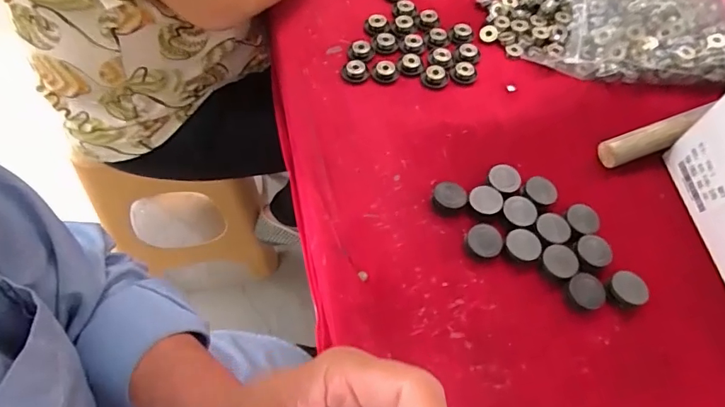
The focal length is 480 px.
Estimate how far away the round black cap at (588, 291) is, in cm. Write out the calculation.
Opposite edges: (566, 292), (605, 292)
Actual span: about 3.6 cm
Span in pixels = 605 - 566 = 39 px
Depth = focal length * actual span / span in pixels = 480 * 3.6 / 39 = 44.3 cm
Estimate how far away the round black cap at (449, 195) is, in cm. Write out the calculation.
Opposite edges: (431, 195), (467, 195)
Actual span: about 3.5 cm
Span in pixels = 467 - 431 = 36 px
Depth = focal length * actual span / span in pixels = 480 * 3.5 / 36 = 46.7 cm
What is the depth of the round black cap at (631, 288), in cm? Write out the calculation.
Opposite edges: (607, 288), (648, 288)
Actual span: about 3.8 cm
Span in pixels = 648 - 607 = 41 px
Depth = focal length * actual span / span in pixels = 480 * 3.8 / 41 = 44.5 cm
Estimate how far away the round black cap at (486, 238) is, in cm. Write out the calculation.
Opposite edges: (465, 241), (503, 241)
Actual span: about 3.7 cm
Span in pixels = 503 - 465 = 38 px
Depth = focal length * actual span / span in pixels = 480 * 3.7 / 38 = 46.7 cm
